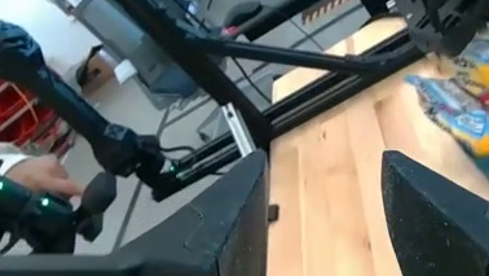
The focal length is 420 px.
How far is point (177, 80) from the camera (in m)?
2.309
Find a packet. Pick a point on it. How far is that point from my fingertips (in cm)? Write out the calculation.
Where the fingertips would meet: pixel (328, 167), depth ≈ 10.9 cm
Packet: pixel (454, 110), depth ≈ 42.2 cm
Ahead = object depth - fingertip depth = 42.2 - 10.9 = 31.3 cm
Right of the fingertips ≈ 15.7 cm
Down from the fingertips ≈ -0.3 cm
Distance = √(ahead² + right² + down²) = √(31.3² + 15.7² + (-0.3)²) = 35.0 cm
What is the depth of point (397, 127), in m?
0.577
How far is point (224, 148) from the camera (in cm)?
79.2
